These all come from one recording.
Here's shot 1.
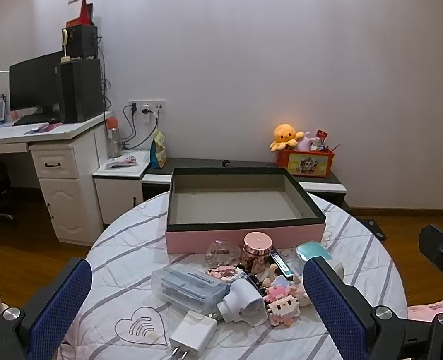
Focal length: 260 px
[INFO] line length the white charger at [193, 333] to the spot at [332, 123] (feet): 5.3
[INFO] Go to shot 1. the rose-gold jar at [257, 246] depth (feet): 1.2
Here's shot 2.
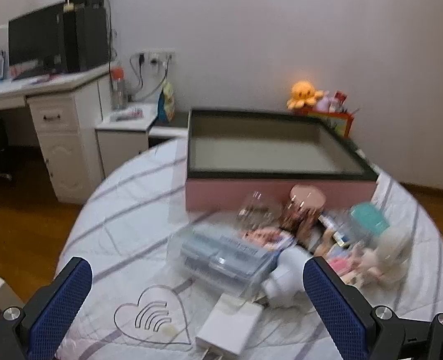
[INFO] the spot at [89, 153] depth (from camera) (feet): 3.9
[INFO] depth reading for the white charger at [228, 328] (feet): 0.6
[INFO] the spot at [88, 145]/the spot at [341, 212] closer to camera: spot at [341, 212]
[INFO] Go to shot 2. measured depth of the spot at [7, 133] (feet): 5.4
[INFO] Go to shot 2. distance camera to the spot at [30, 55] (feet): 3.8
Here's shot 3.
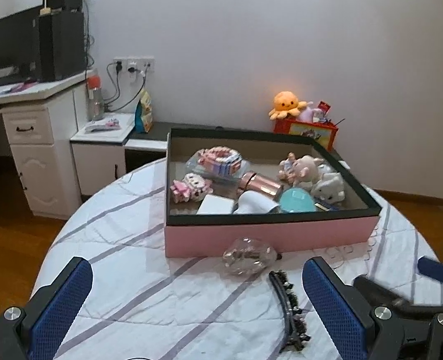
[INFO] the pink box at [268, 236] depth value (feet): 0.9
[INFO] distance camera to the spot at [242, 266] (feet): 0.8
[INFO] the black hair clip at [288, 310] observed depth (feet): 0.7
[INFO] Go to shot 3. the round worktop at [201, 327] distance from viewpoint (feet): 0.6
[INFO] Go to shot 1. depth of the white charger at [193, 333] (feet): 0.8
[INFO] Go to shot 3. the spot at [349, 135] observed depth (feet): 5.1
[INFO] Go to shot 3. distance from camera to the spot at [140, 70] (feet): 4.3
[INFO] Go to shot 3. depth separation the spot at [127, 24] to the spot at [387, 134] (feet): 1.2
